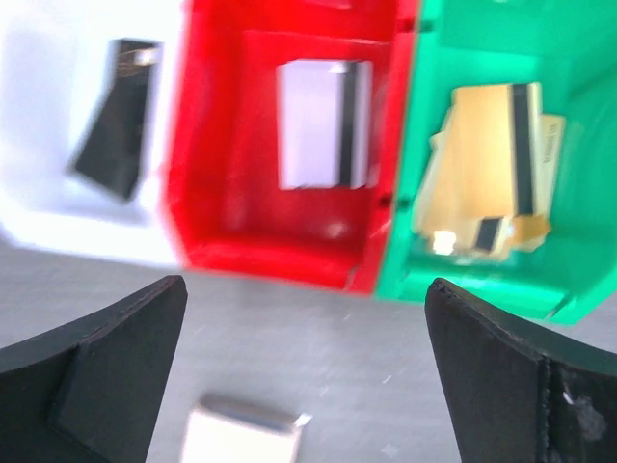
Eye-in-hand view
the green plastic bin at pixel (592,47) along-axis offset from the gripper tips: 6.0 in
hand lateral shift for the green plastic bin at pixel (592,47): 6.5 in right
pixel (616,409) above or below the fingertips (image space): below
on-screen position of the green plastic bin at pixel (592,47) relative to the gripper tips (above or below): above
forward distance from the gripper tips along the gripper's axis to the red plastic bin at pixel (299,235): 4.1 in
